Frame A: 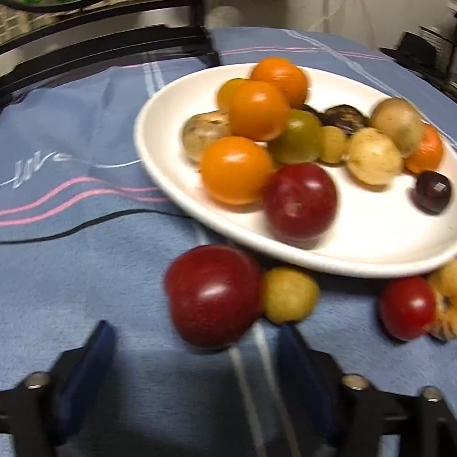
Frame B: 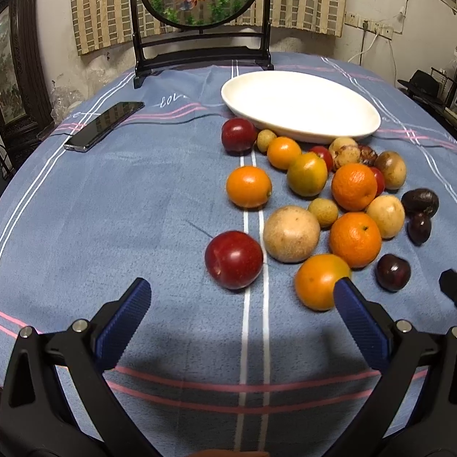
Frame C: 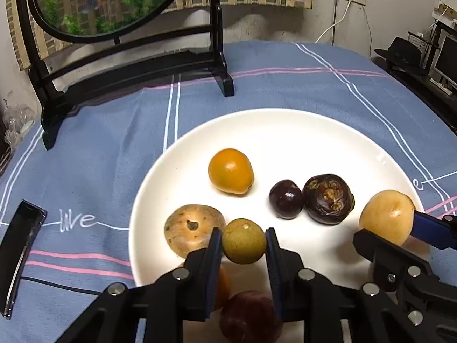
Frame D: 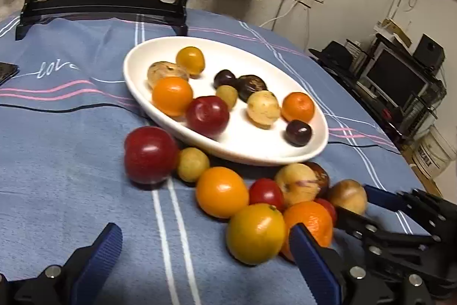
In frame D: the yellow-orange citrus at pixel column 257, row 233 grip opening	4.0 centimeters
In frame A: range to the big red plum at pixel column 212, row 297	9.6 centimeters
